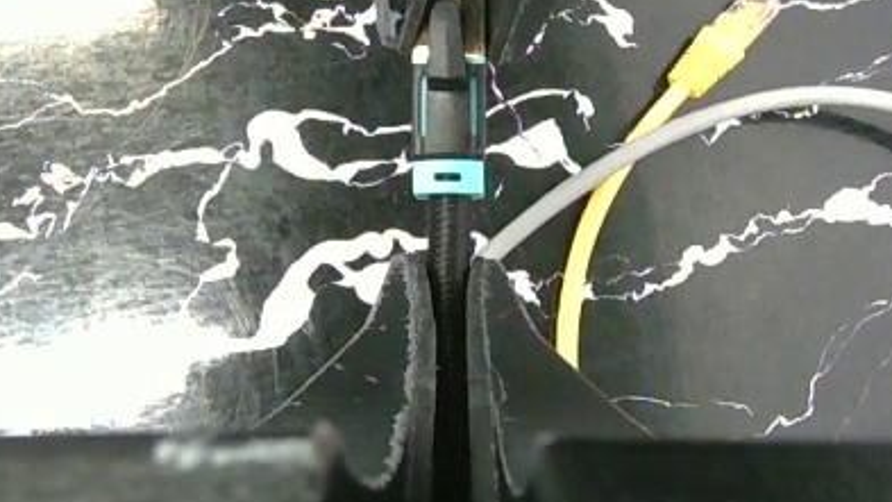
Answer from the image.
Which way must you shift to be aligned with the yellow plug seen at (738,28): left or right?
right
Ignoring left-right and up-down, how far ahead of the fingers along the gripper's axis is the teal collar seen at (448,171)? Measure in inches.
0.2 in
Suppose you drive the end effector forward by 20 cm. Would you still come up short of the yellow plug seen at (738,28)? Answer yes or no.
no
